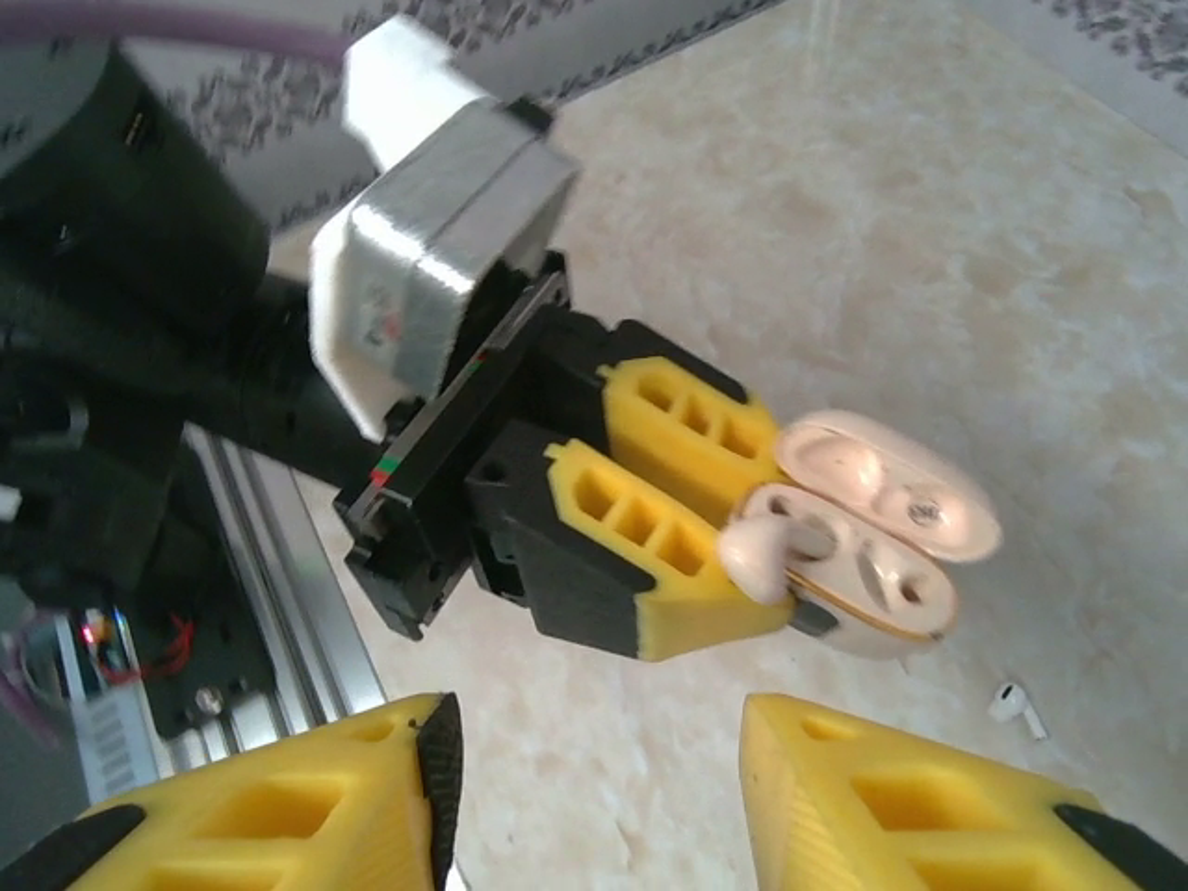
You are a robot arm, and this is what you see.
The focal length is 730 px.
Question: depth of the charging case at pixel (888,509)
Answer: 17.1 centimetres

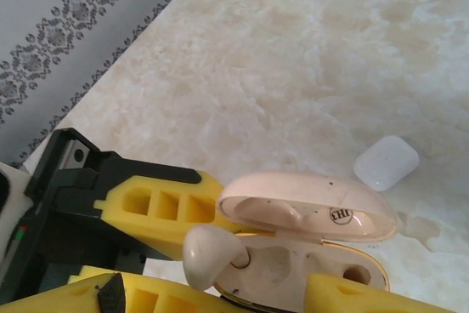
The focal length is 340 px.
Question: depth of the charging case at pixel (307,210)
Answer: 10.0 centimetres

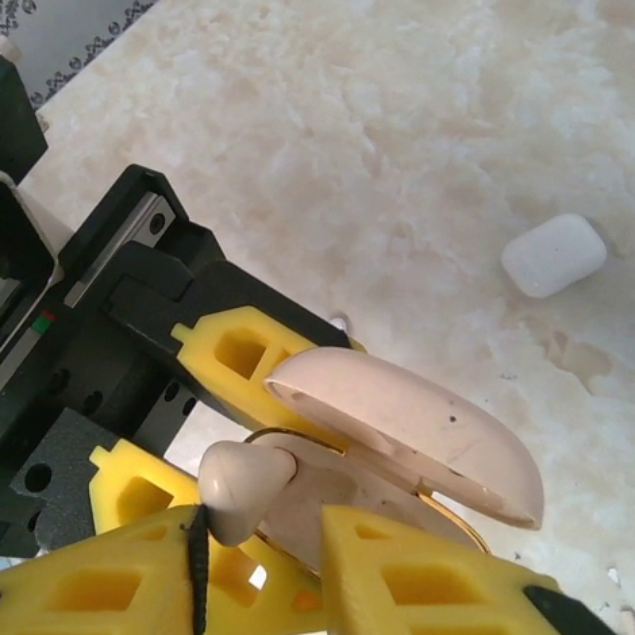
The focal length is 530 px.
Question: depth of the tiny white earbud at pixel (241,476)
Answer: 8.9 centimetres

